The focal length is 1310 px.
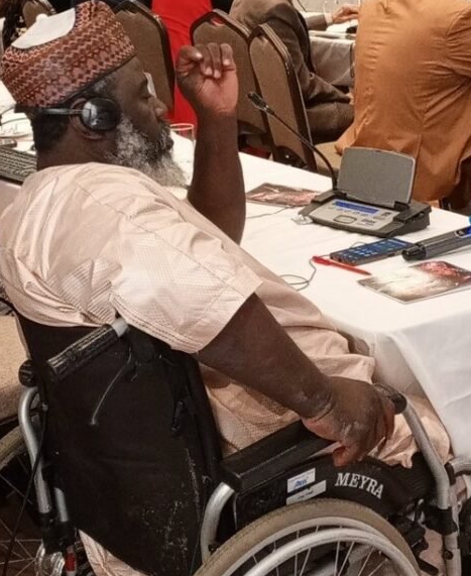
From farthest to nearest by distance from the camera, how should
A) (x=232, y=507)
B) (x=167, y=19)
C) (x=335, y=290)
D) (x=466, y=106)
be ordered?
(x=167, y=19) → (x=466, y=106) → (x=335, y=290) → (x=232, y=507)

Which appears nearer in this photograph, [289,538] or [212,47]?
[289,538]

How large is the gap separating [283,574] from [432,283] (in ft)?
1.86

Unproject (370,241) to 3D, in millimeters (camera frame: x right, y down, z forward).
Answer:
(246, -85, 2398)

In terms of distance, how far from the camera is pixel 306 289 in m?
2.18

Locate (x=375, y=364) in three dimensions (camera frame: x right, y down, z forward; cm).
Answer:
(22, 12, 204)

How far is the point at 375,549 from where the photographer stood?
1.88m

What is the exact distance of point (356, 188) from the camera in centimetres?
257

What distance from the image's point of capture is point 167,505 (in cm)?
177

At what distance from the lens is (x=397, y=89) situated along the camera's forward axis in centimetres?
384

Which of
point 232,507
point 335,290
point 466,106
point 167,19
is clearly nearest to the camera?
point 232,507

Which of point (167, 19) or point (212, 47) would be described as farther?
point (167, 19)

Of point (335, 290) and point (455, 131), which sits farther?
point (455, 131)

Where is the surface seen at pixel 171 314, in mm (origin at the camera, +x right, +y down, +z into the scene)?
(-78, 32, 1611)

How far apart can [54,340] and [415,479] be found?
0.58 metres

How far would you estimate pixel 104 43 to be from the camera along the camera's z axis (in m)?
1.94

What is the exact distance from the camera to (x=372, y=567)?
2.00m

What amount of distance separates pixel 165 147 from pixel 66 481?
530 mm

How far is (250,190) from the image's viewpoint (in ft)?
9.28

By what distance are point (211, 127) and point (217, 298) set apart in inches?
30.4

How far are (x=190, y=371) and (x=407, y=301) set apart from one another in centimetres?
53

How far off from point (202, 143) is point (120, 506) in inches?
30.5

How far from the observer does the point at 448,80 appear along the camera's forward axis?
381 cm
